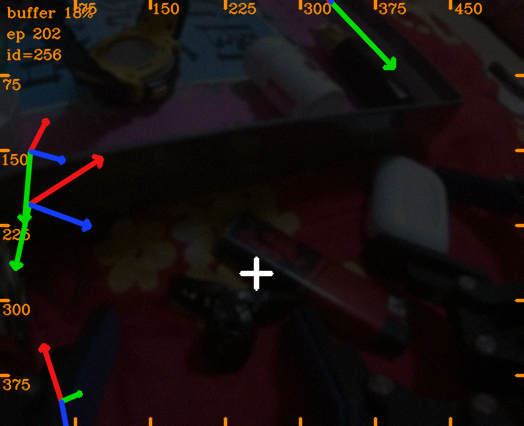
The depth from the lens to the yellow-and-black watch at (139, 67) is 13.4 cm.
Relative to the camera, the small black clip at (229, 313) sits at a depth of 10.6 cm.
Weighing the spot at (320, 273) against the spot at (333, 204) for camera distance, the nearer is the spot at (320, 273).
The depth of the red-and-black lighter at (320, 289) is 12.4 cm.
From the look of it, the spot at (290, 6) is 24.8 cm from the camera.
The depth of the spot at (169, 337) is 10.7 cm.
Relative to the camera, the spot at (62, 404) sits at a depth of 6.4 cm.
